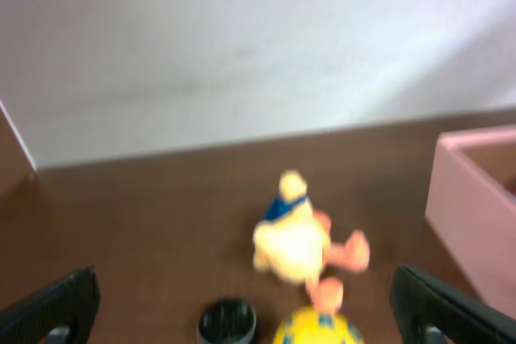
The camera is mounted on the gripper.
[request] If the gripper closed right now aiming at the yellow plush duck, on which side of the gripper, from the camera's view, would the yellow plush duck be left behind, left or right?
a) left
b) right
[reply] b
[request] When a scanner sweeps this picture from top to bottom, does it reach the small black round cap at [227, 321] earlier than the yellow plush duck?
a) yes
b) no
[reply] b
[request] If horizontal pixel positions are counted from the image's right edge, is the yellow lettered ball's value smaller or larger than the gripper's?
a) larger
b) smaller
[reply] b
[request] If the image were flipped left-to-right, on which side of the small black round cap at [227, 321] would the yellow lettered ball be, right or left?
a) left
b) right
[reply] a
